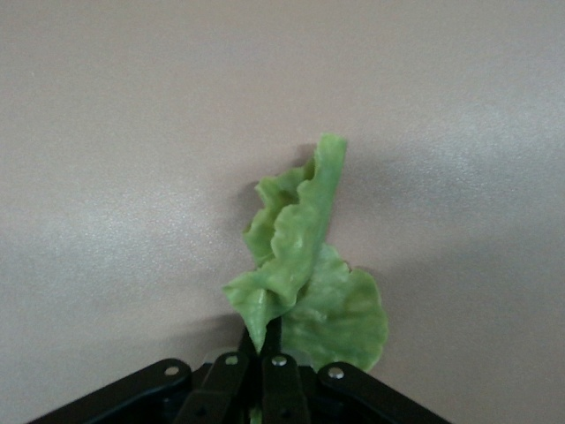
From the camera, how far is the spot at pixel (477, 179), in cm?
~16.2 centimetres
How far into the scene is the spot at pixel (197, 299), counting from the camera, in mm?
~159 millimetres
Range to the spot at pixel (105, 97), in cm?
~15.7 centimetres
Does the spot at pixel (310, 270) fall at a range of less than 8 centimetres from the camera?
No
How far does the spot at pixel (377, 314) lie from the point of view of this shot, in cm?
~15.2 centimetres
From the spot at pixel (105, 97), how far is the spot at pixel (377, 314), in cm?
~15.9 centimetres
